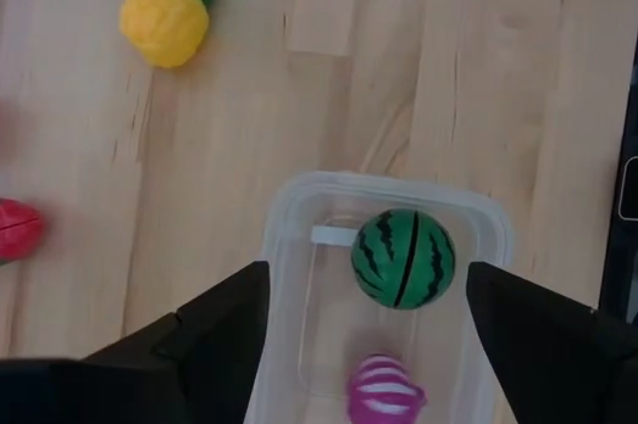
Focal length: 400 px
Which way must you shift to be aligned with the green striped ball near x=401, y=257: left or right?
right
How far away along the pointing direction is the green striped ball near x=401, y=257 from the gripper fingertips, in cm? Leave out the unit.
9.9
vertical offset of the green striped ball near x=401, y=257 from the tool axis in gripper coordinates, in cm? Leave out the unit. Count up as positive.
-4.0
